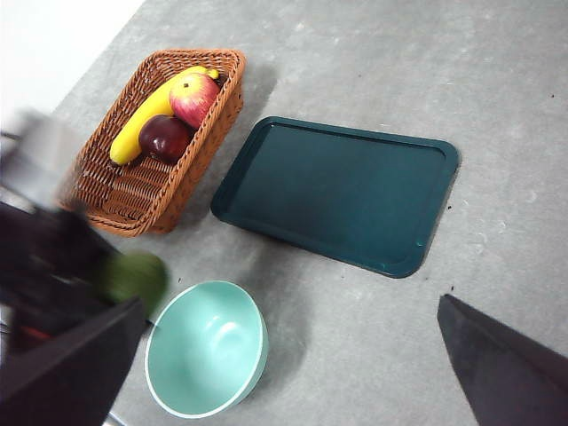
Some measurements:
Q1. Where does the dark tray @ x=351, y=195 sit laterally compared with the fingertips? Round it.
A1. 7 centimetres to the right

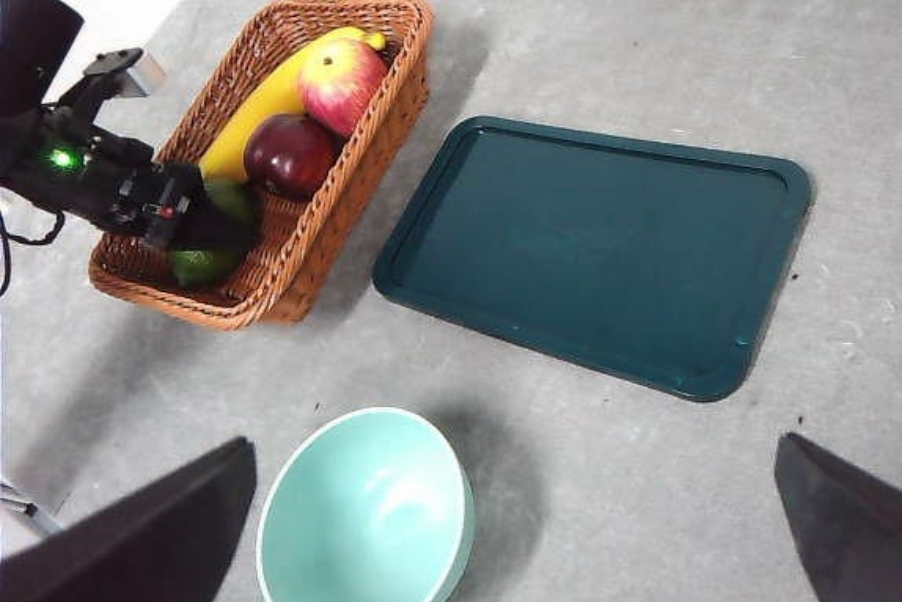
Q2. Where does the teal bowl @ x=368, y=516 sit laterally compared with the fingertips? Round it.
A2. 9 centimetres to the left

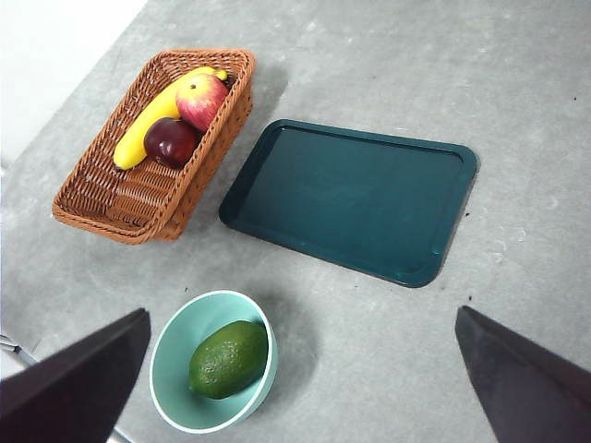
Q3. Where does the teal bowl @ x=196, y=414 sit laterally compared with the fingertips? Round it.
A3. 9 centimetres to the left

